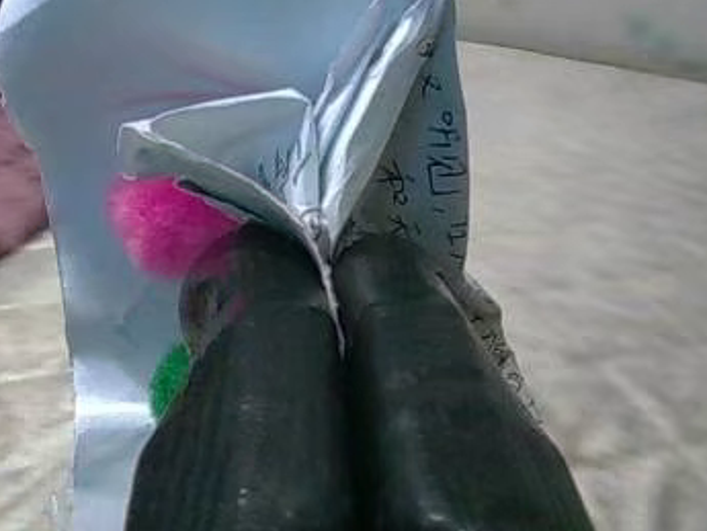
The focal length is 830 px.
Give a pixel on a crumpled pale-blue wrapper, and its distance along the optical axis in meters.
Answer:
(212, 54), 0.108 meters

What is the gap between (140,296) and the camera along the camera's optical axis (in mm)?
121

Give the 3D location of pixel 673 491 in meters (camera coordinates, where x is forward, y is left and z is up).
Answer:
(0.586, -0.209, -0.148)

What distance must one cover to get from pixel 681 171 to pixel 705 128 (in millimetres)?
126

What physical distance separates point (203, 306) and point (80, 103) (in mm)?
38

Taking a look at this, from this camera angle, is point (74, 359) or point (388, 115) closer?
point (388, 115)

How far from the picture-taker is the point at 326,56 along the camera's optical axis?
0.350 ft

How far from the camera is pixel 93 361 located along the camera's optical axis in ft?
0.421

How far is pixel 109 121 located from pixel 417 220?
45 mm

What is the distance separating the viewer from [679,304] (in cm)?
75.7

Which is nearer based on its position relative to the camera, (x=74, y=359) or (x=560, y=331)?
(x=74, y=359)

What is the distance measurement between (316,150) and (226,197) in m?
0.013

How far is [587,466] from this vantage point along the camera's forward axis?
23.58 inches

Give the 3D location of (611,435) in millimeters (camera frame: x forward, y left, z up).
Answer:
(624, -181, -120)

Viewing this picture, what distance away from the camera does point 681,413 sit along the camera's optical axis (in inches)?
25.43

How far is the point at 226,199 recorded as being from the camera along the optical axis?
10.6 centimetres

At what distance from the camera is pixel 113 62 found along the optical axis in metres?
0.109

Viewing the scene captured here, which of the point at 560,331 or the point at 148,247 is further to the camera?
the point at 560,331
